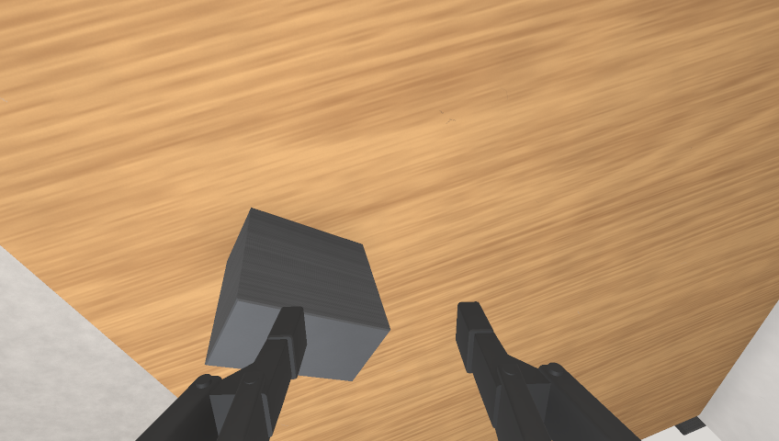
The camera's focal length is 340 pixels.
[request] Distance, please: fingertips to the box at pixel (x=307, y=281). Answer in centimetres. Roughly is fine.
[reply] About 6 centimetres
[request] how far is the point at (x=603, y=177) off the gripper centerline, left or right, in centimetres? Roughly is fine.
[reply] Right: 20 centimetres
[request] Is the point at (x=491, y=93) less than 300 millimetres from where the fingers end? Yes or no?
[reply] Yes
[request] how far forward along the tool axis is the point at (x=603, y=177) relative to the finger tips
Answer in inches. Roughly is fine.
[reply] About 6 inches
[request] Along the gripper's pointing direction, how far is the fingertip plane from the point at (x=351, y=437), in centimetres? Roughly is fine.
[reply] About 19 centimetres
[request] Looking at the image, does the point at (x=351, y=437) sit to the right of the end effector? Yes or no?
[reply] No
